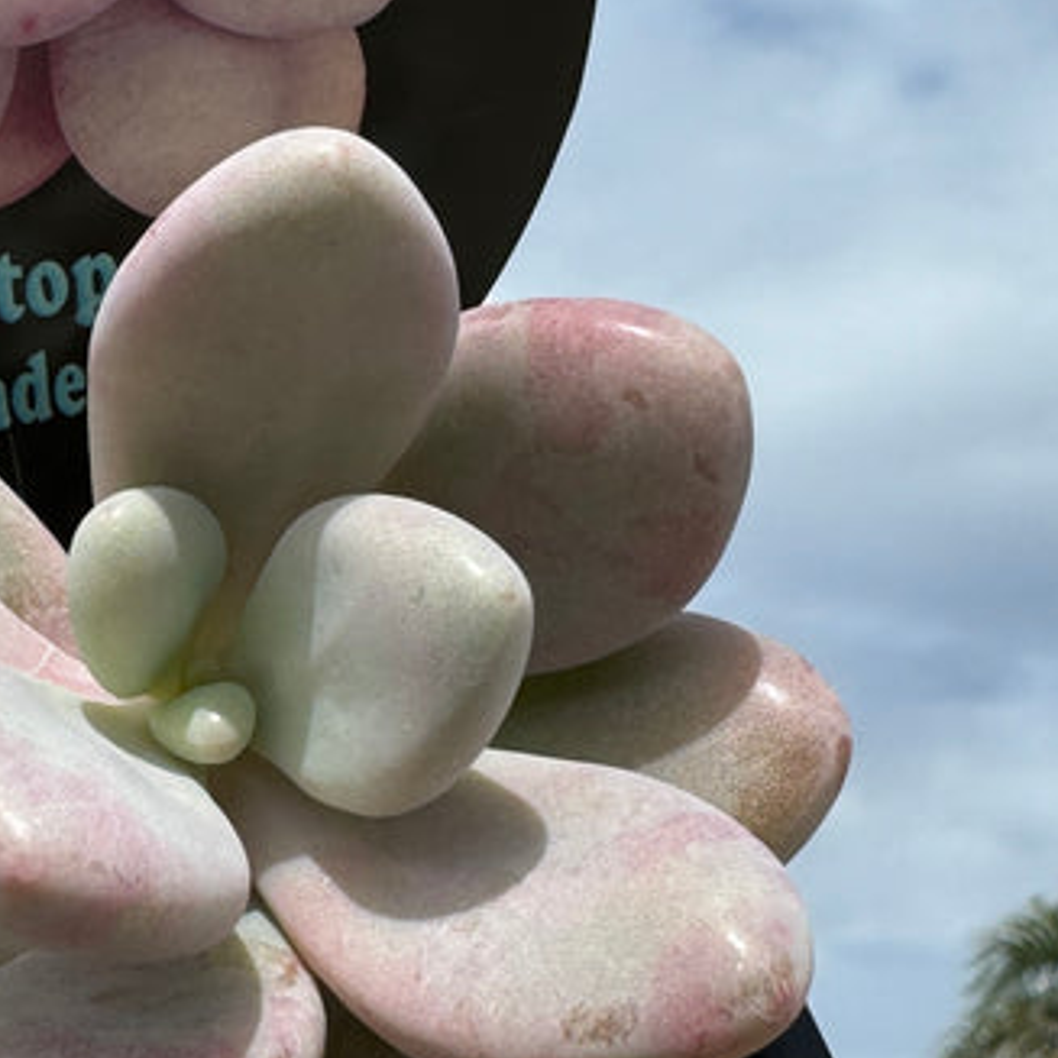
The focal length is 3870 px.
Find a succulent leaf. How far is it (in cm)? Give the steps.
Pixel: (535, 920)
Endpoints: (257, 868), (807, 972)
Size in the image = √((807 - 257)² + (972 - 868)²) = 560 px
Physical size ≈ 2.8 cm
Depth = focal length · physical size / size in the image = 3870 · 2.8 / 560 = 19.4 cm
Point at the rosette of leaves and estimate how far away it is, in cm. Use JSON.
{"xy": [221, 732], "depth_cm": 20.0}
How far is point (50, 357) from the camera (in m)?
0.259
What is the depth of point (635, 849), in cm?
19.3
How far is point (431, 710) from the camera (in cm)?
19.1
